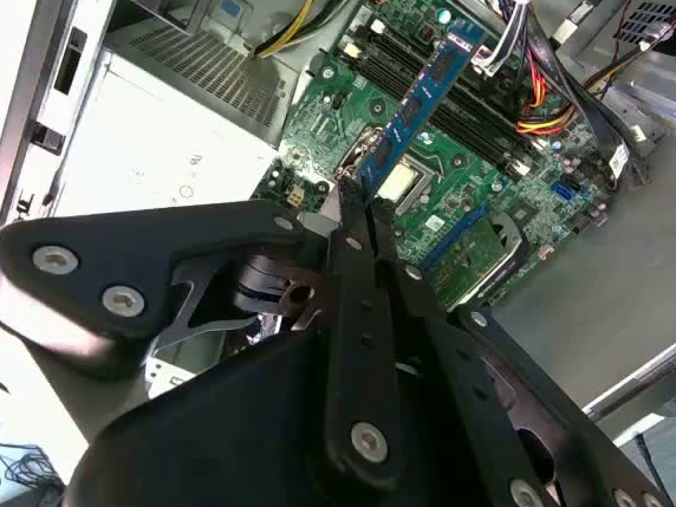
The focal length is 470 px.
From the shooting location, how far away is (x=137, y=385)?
0.071 metres

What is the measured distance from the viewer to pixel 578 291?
0.361 metres

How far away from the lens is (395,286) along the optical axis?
0.118 metres

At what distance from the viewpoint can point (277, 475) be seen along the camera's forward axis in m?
0.061

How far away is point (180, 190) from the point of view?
21.5 cm

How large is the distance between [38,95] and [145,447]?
0.583 feet

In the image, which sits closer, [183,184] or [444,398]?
[444,398]

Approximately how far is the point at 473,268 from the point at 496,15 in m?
0.169

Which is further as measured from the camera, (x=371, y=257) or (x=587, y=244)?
(x=587, y=244)

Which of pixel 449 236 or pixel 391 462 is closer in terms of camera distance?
pixel 391 462

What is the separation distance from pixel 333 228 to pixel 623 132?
0.749 feet

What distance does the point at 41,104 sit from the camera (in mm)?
183

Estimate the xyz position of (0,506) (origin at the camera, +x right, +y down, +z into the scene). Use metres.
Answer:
(-1.468, 1.103, 1.982)

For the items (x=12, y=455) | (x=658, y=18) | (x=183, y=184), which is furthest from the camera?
(x=12, y=455)

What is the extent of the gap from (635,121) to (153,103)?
34.0 cm

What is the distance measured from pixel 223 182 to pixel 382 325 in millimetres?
143

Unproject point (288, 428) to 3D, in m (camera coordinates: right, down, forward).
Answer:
(-0.007, 0.025, 0.068)

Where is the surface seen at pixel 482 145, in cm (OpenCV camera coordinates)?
(10.6, -7.9, 34.5)

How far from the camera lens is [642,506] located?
0.273ft

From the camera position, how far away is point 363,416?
2.66 inches

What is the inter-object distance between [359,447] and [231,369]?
2.4 centimetres

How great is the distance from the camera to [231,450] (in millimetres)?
61

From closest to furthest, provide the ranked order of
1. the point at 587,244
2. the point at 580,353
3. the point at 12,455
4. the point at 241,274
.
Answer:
the point at 241,274 < the point at 580,353 < the point at 587,244 < the point at 12,455
